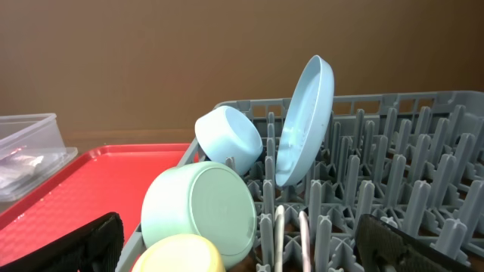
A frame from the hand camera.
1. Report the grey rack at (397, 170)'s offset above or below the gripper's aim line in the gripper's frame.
0.092 meters down
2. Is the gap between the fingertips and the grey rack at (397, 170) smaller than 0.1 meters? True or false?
False
